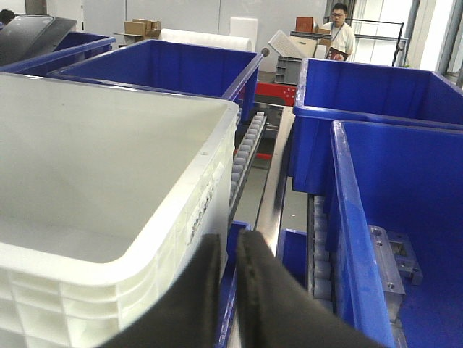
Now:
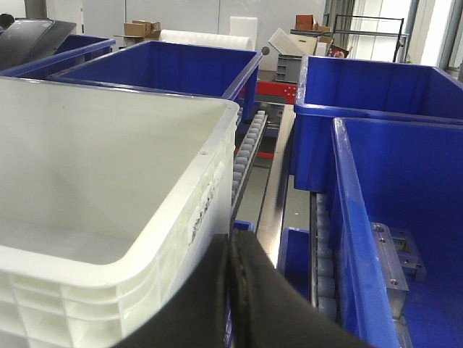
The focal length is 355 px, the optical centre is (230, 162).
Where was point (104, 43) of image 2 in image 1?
[104, 41]
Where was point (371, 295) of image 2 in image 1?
[369, 298]
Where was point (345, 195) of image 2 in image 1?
[344, 198]
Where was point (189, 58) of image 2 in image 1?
[189, 58]
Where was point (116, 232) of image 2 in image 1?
[113, 230]
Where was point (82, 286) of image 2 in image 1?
[81, 284]
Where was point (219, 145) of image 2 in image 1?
[219, 145]
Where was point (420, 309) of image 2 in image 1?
[416, 313]
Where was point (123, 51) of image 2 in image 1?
[123, 50]
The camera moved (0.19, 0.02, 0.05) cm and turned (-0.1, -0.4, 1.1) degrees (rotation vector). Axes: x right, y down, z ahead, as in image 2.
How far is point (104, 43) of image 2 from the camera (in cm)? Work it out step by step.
Same point in image 1: (104, 41)
Lens distortion: small
Without the rotation = (104, 41) rotated by (0.1, 0.4, -1.1) degrees = (104, 43)
Disparity in x = 104 - 104 = 0 px, too small to triangulate
Depth by eye: about 107.9 cm
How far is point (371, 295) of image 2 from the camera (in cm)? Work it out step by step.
Same point in image 1: (369, 298)
Lens distortion: small
Without the rotation = (369, 298) rotated by (0.1, 0.4, -1.1) degrees = (374, 295)
Disparity in x = 374 - 371 = 3 px, too small to triangulate
Depth by eye: about 21.4 cm
